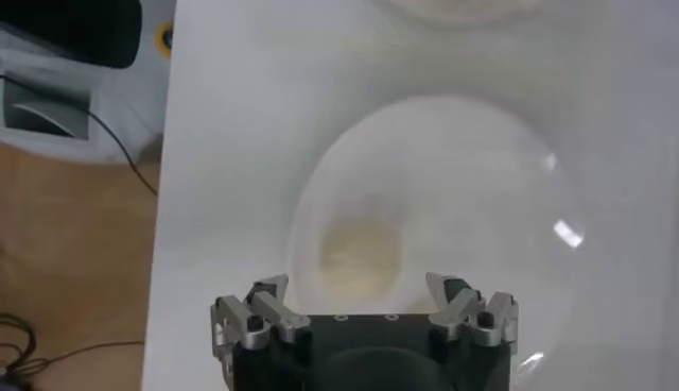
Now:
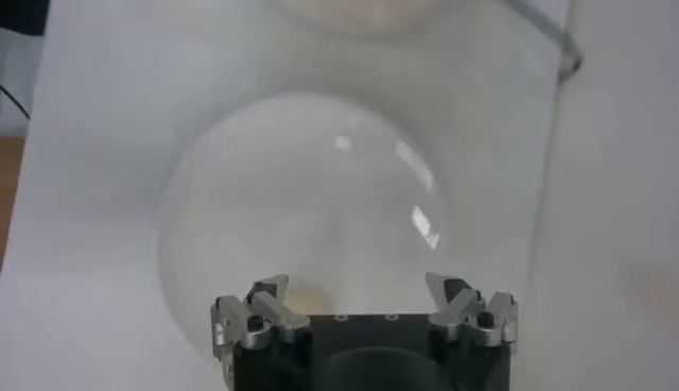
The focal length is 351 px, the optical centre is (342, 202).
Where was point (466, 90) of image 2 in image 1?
[590, 74]
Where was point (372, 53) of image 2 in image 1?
[486, 46]
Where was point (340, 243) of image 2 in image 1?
[466, 253]
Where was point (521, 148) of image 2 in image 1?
[657, 132]
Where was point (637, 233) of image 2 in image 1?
out of view
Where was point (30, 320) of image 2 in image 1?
[177, 348]
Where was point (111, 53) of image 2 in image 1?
[230, 77]
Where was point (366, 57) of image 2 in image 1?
[480, 51]
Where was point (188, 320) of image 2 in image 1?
hidden
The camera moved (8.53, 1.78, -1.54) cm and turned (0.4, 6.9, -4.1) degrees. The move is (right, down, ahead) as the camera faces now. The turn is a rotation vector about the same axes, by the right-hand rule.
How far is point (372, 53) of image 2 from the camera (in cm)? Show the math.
Match in image 1: (486, 46)
Lens distortion: small
Without the rotation = (486, 46) rotated by (-0.4, -6.9, 4.1) degrees = (448, 64)
Disparity in x = 448 - 372 = 76 px
Pixels from centre = 448 - 342 = 106 px
Depth = (focal length * move right - pixels from centre * move ahead) / disparity = (351 * 8.53 - 106 * (-1.54)) / 76 = (2994.03 - (-163.24)) / 76 = 3157.27 / 76 = 41.5 cm
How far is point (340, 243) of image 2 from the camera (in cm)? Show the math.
Match in image 1: (466, 253)
Lens distortion: small
Without the rotation = (466, 253) rotated by (-0.4, -6.9, 4.1) degrees = (416, 261)
Disparity in x = 416 - 340 = 76 px
Pixels from centre = 416 - 342 = 74 px
Depth = (focal length * move right - pixels from centre * move ahead) / disparity = (351 * 8.53 - 74 * (-1.54)) / 76 = (2994.03 - (-113.96)) / 76 = 3107.99 / 76 = 40.9 cm
